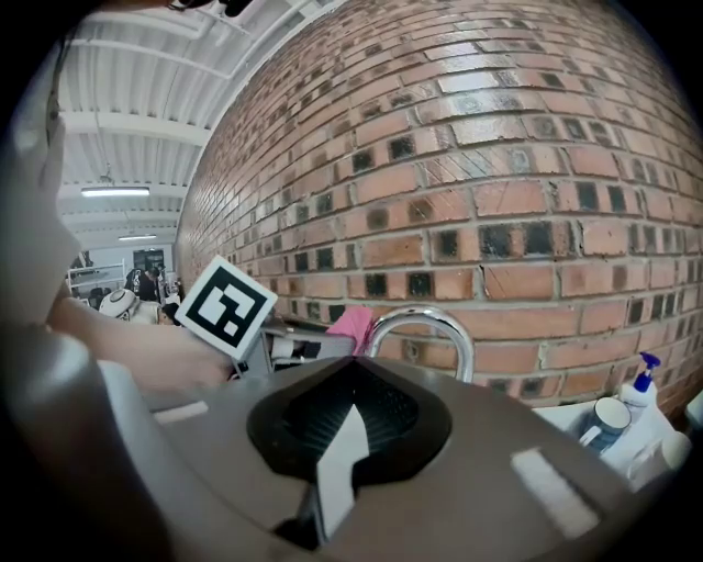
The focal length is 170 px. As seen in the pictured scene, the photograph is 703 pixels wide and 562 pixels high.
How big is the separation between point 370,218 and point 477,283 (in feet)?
0.676

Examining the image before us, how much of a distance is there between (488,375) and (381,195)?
1.185 feet

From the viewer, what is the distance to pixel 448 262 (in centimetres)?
23.2

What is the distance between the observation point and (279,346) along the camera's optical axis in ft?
0.482

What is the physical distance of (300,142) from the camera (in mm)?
360

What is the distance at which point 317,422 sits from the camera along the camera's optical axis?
6.5 cm

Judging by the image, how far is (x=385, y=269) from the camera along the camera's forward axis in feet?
0.945

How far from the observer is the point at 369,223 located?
0.293 meters

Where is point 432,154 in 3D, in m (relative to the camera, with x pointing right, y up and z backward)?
(0.126, 0.201, -0.218)

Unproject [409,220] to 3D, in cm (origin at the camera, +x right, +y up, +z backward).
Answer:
(9.0, 9.5, -25.5)

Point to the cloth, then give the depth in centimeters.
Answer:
(352, 326), 21.6 centimeters

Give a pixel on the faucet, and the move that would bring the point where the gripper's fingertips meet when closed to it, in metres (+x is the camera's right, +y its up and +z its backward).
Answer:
(422, 312), offset (0.085, 0.014, -0.073)

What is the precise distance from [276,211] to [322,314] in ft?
1.054

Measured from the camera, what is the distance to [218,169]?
773 millimetres

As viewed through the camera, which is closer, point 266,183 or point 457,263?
point 457,263

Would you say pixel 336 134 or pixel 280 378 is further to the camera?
pixel 336 134

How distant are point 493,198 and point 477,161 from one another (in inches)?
2.43

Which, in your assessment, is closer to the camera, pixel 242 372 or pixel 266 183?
pixel 242 372

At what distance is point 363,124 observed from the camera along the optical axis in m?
0.268
